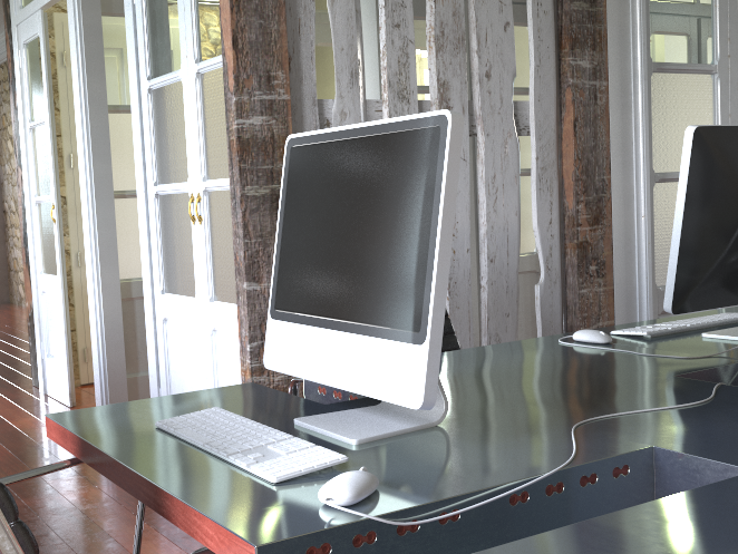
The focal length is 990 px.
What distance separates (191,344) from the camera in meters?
3.91

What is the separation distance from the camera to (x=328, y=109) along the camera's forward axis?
2973mm

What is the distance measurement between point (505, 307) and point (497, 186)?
1.34 ft

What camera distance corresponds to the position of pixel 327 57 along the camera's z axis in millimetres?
8252

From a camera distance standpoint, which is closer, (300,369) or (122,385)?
(300,369)

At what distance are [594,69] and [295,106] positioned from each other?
119cm

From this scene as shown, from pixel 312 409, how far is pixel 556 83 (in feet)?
6.84

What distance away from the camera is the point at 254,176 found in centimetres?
278

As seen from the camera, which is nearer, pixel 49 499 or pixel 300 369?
pixel 300 369

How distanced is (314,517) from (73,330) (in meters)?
5.24

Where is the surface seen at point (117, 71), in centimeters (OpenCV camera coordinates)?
(-127, -104, 497)

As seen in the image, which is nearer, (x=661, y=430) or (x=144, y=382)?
(x=661, y=430)

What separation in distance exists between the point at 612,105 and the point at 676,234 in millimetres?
1464

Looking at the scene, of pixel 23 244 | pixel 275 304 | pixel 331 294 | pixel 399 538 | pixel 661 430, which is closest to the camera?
pixel 399 538

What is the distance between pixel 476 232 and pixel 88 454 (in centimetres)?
385

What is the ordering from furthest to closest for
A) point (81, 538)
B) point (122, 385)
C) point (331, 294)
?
1. point (122, 385)
2. point (81, 538)
3. point (331, 294)

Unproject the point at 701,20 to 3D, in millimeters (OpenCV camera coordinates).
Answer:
(1287, -993, 3860)

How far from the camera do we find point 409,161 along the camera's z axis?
4.69 feet

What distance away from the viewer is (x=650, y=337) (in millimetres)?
2362

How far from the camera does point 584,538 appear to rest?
1.04 metres

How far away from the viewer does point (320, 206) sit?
164 centimetres

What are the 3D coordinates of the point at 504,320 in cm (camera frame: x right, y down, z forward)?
(46, 15, 337)

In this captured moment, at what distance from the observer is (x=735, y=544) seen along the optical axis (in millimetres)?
1012
